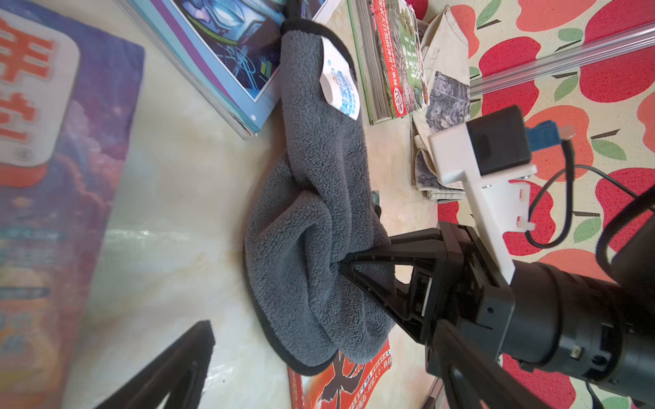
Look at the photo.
1. How far from the camera would you say the blue-and-white book at (217,37) is in inches?
5.5 inches
2. how to center the jaws on the grey cloth at (312,222)? left or right, up or down, how much
In inches, please.
Left by 0.3 inches, up by 0.5 inches
3. Along the gripper's pointing direction, would the grey cloth at (312,222) lie beyond a 4.3 inches advance?
No
4. L/R offset to the blue-and-white book at (217,37) from the tips in inches?
Left by 2.6 inches
5. Up or down from the gripper's aim in the wrist cam: how far to the blue-and-white book at (217,37) in inches?
Up by 4.3 inches
